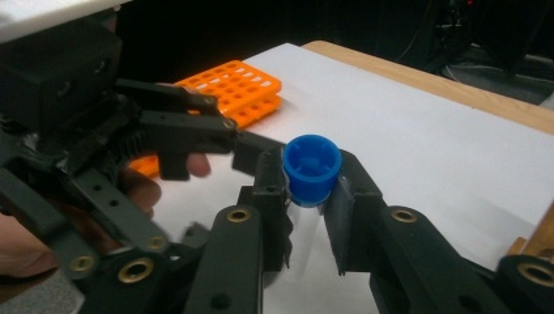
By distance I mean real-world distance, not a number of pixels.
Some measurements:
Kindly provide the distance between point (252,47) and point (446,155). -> 114.9 cm or so.
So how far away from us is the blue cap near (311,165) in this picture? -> Somewhere near 7.6 cm.
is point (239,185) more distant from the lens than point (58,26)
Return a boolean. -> true
